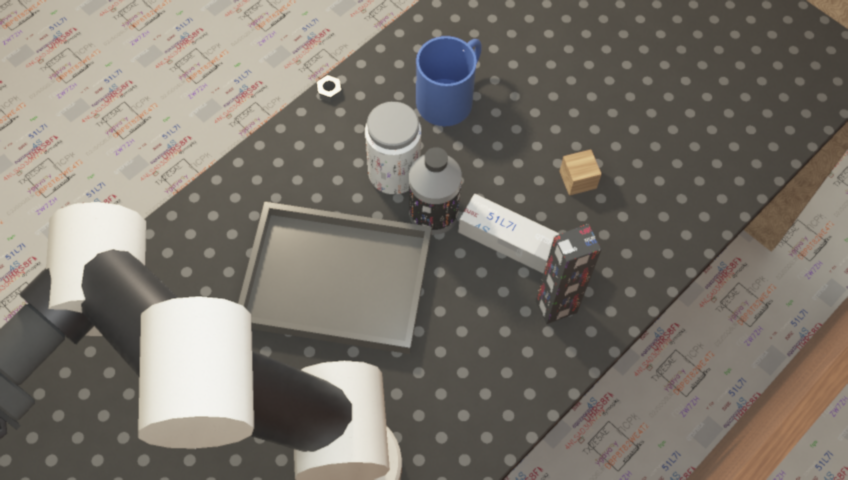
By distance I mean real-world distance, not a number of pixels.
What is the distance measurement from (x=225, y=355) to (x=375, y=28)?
161.9cm

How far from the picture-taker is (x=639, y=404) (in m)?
2.022

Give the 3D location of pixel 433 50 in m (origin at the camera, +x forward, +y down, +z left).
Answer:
(1.488, -0.272, -0.014)

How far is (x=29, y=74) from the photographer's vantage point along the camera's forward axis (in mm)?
2344

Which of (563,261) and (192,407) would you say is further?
(563,261)

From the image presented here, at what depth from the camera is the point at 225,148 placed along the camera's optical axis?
226.5 centimetres

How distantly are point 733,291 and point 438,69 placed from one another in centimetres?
92.7

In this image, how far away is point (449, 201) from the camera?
1.372m

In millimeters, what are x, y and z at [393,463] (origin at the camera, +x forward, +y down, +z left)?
(1273, 274, 37)

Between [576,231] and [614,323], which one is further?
[614,323]

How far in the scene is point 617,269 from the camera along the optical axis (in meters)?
1.429

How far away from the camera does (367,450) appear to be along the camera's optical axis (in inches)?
42.19

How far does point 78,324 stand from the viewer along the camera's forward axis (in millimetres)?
1053

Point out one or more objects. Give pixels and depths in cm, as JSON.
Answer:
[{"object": "block", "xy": [580, 172], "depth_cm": 144.8}, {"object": "bottle", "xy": [434, 191], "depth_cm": 134.9}]

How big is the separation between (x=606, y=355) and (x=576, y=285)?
0.434 ft

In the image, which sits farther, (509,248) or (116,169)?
(116,169)

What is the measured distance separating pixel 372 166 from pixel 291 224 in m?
0.141

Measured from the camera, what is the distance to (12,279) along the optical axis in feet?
6.964
